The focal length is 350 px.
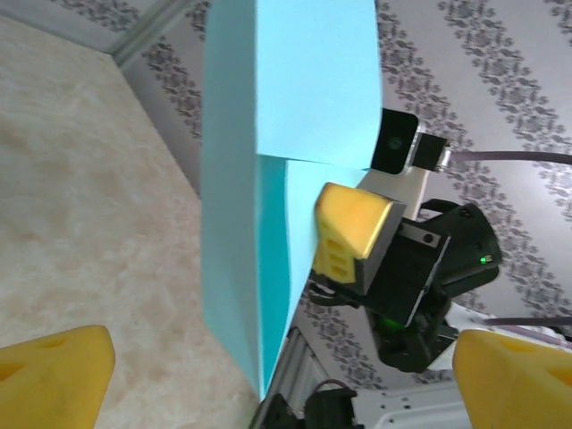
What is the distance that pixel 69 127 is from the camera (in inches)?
20.15

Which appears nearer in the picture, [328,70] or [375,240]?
[328,70]

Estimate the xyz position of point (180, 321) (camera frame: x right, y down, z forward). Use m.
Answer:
(-0.142, 0.147, 0.498)

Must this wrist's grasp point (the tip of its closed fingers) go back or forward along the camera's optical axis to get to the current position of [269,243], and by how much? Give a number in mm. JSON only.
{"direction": "forward", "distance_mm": 48}

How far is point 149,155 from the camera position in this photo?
0.659 meters

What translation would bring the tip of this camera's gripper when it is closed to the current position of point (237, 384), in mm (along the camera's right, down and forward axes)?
(-66, 219, 436)

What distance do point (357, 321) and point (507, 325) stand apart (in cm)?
42.0

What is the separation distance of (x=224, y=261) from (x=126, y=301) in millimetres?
339

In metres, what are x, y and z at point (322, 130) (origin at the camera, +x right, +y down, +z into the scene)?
(0.018, -0.037, 0.150)

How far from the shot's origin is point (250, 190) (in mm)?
131

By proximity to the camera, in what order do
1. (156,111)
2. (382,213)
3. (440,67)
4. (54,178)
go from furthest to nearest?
(156,111), (440,67), (54,178), (382,213)

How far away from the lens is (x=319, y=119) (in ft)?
0.483

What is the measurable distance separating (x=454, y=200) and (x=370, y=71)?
0.593 meters

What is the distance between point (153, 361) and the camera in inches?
16.61

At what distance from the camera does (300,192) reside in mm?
147

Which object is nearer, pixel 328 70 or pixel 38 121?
pixel 328 70

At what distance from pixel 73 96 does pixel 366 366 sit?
77.6 cm

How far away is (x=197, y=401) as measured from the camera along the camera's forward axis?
1.468 ft

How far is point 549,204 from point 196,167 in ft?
2.317

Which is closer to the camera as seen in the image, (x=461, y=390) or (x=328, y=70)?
(x=461, y=390)

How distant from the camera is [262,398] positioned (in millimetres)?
139

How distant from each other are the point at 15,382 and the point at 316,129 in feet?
0.408

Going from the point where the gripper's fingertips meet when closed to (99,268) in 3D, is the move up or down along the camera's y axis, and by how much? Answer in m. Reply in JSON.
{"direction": "down", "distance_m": 0.028}

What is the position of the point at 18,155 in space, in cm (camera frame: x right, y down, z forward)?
(-31.0, -7.3, 41.2)

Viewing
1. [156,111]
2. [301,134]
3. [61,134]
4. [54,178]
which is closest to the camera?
[301,134]

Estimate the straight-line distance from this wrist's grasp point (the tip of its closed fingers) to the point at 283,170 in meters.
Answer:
0.067

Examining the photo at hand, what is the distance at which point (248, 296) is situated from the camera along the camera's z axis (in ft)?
0.472
